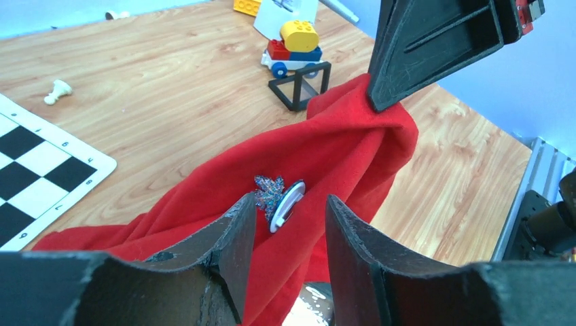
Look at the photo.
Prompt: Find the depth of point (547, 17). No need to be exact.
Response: 56 cm, roughly.

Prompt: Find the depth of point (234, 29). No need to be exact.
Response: 59 cm, roughly.

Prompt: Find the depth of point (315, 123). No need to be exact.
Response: 18 cm, roughly.

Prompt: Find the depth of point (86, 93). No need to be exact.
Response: 40 cm, roughly.

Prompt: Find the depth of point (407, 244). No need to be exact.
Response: 39 cm, roughly.

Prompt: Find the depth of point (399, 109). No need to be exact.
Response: 17 cm, roughly.

